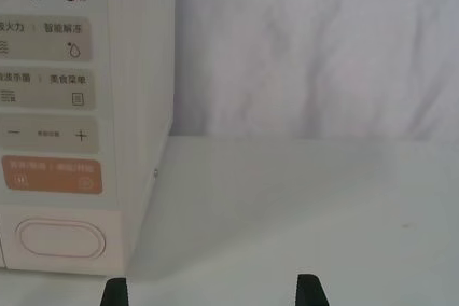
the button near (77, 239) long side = 55 millimeters
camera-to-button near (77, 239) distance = 268 millimeters
